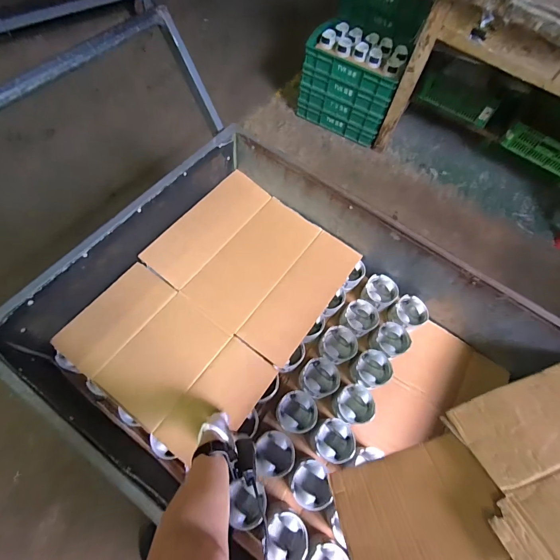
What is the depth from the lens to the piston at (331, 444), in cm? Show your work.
Opposite edges: (333, 417), (333, 464)
True size across the line of sight ≈ 11.3 cm
Apparent size = 464 - 417 = 47 px
Focal length ≈ 320 px
Distance from the camera = focal length * true size / apparent size = 320 * 11.3 / 47 = 76.9 cm
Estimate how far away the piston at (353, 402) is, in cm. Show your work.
Opposite edges: (331, 404), (375, 404)
True size across the line of sight ≈ 11.2 cm
Apparent size = 375 - 331 = 44 px
Distance from the camera = focal length * true size / apparent size = 320 * 11.2 / 44 = 81.5 cm
